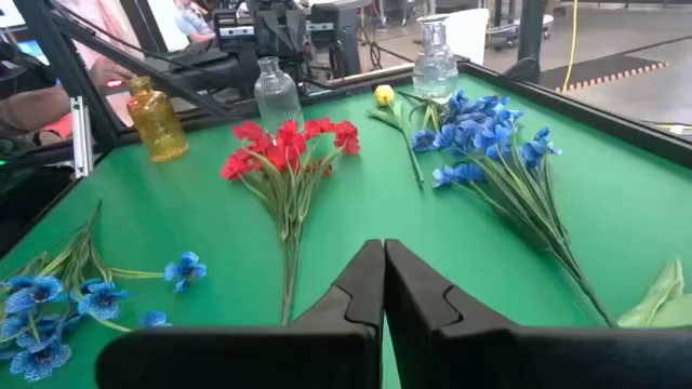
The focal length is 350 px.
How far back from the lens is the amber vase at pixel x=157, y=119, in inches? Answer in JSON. {"estimate_in": 21.3}
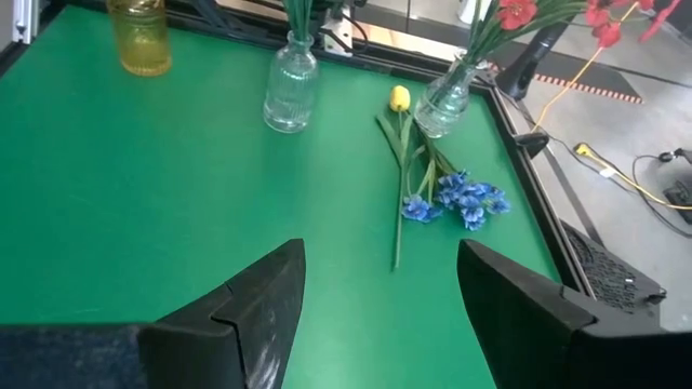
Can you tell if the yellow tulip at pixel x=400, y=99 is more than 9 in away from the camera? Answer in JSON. {"estimate": true}
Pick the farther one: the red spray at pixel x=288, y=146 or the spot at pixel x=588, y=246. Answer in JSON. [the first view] {"estimate": "red spray at pixel x=288, y=146"}
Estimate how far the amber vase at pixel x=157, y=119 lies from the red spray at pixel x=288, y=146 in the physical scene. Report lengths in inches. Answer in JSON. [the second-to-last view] {"estimate_in": 10.6}
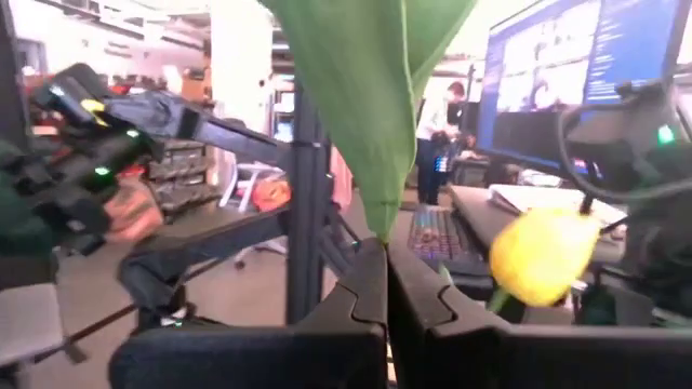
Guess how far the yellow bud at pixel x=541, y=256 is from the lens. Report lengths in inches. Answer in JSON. {"estimate_in": 5.9}
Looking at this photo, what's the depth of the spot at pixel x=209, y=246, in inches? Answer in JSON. {"estimate_in": 19.6}
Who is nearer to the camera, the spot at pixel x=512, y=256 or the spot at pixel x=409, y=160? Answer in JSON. {"estimate": "spot at pixel x=409, y=160"}
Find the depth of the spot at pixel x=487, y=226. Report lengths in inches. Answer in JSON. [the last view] {"estimate_in": 30.8}
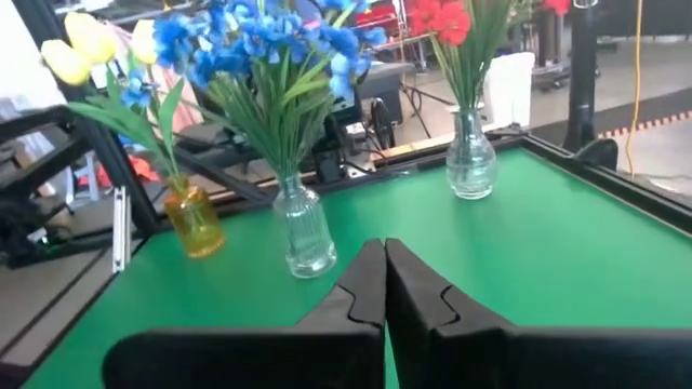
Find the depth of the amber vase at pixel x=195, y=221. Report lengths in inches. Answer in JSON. {"estimate_in": 20.6}
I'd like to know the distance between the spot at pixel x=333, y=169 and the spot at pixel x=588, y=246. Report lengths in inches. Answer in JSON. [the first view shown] {"estimate_in": 11.0}
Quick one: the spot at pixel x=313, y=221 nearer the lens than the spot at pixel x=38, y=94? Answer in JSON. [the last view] {"estimate": true}
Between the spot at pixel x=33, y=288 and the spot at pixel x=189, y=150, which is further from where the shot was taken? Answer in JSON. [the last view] {"estimate": "spot at pixel x=189, y=150"}
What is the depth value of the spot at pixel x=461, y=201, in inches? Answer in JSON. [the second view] {"estimate_in": 18.1}
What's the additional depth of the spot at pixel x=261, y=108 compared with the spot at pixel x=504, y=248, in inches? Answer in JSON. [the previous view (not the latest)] {"estimate_in": 150.6}
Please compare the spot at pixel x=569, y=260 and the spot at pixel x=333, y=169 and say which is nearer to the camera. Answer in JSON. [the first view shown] {"estimate": "spot at pixel x=569, y=260"}
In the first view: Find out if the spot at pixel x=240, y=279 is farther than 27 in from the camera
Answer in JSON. {"estimate": false}
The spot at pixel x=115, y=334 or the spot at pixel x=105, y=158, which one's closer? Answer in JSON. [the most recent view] {"estimate": "spot at pixel x=115, y=334"}
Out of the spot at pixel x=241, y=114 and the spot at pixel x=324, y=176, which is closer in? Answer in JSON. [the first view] {"estimate": "spot at pixel x=324, y=176"}
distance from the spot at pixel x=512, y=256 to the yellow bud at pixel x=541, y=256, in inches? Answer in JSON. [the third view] {"estimate_in": 0.5}
